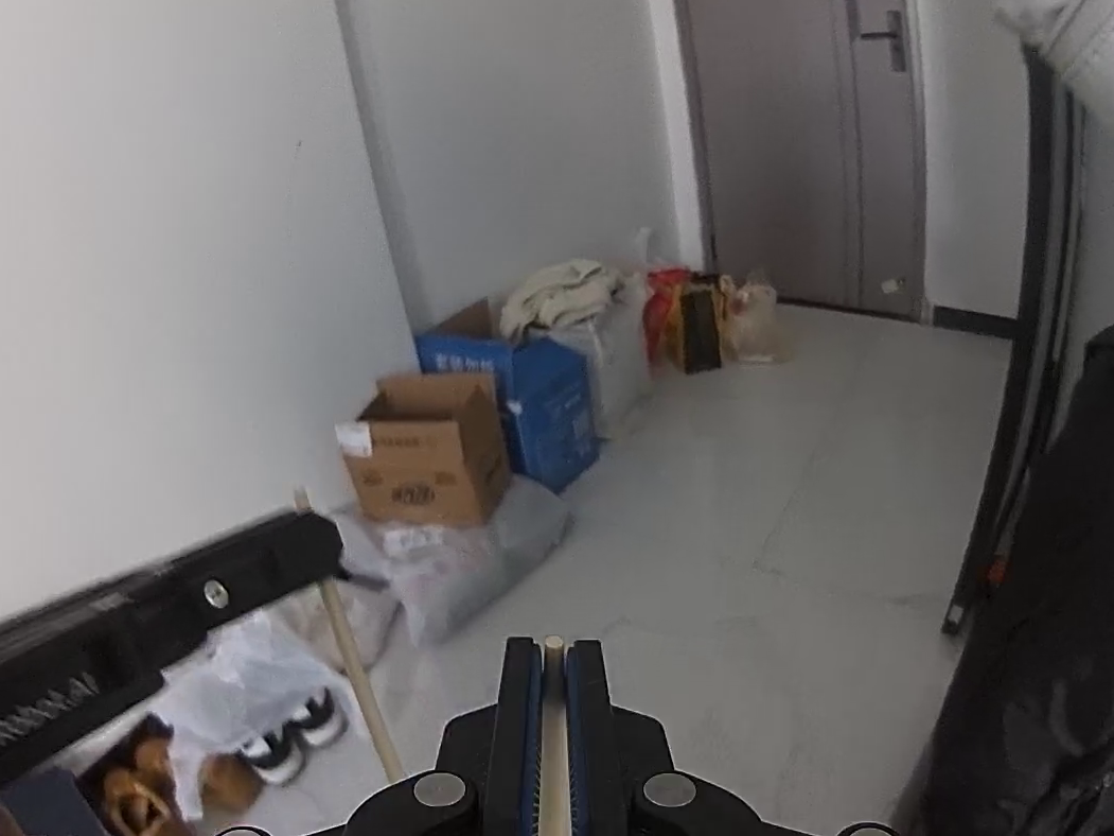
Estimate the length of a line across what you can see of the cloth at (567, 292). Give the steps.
True size ~ 27.8 cm
Opposite edges: (501, 312), (620, 278)
Size in the image = sqrt((620 - 501)**2 + (312 - 278)**2) = 124 px
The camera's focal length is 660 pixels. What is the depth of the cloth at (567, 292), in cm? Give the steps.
Depth = focal length * true size / size in the image = 660 * 27.8 / 124 = 148.0 cm
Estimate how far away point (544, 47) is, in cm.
145.9
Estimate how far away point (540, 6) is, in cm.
140.0
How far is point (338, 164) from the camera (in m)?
1.063
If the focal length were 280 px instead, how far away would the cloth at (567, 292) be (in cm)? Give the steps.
Depth = focal length * true size / size in the image = 280 * 27.8 / 124 = 62.8 cm
